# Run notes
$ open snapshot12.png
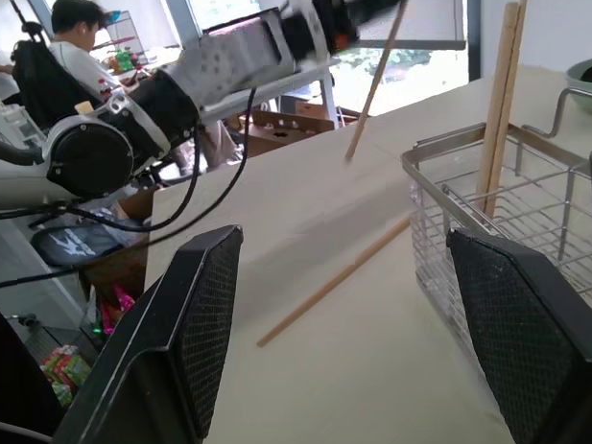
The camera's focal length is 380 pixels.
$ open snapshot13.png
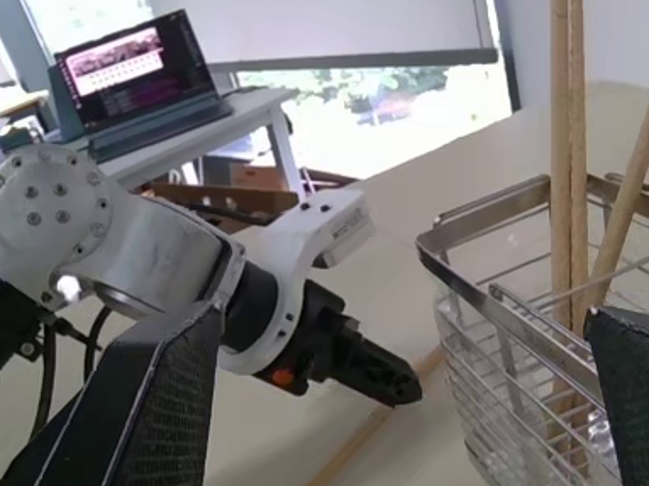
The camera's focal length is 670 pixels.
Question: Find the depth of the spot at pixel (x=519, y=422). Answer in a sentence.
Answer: I'd say 0.285 m.

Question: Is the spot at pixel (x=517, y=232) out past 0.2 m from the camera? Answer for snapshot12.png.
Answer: yes

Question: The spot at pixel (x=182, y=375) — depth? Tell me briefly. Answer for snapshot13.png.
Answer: 0.080 m from the camera.

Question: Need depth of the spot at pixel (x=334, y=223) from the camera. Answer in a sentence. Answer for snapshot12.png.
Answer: It's about 0.493 m away.

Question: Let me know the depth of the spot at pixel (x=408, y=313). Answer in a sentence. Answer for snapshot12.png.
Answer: I'd say 0.351 m.

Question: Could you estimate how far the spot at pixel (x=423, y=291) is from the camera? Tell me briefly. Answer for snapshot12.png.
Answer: Somewhere near 0.364 m.

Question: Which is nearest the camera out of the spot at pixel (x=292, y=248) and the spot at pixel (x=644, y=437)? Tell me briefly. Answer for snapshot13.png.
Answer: The spot at pixel (x=644, y=437), I think.

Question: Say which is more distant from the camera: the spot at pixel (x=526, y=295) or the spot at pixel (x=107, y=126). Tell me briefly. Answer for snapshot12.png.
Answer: Probably the spot at pixel (x=107, y=126).

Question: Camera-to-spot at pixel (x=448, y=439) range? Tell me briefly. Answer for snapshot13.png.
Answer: Depth: 0.385 m.

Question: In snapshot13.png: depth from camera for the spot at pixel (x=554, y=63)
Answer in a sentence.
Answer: It's 0.308 m away.

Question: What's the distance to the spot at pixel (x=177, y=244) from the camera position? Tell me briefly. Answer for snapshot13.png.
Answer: Approximately 0.316 m.

